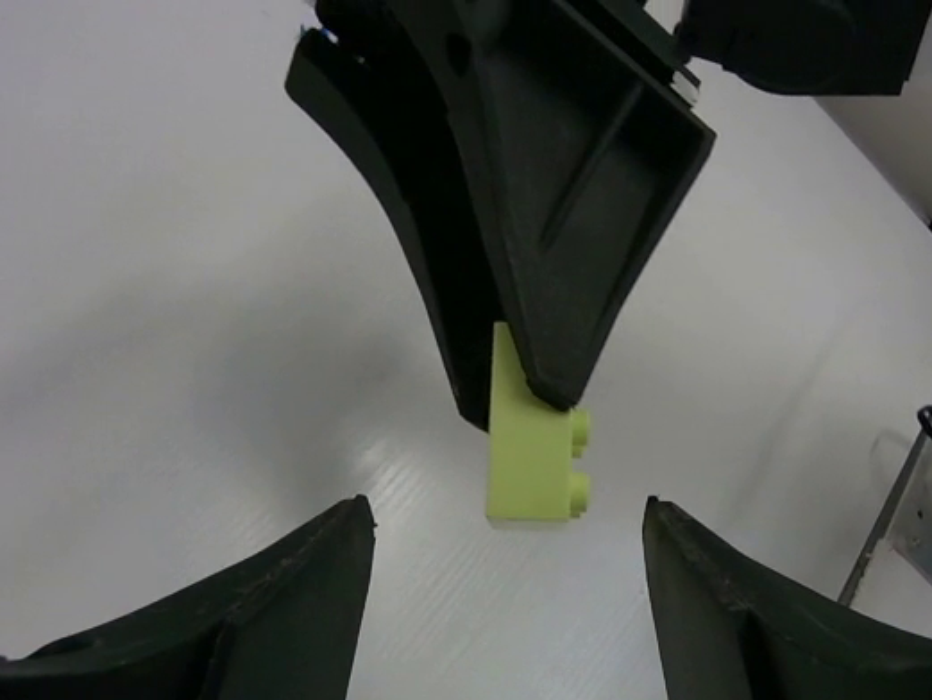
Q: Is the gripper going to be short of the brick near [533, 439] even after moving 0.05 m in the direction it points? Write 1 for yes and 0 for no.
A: 0
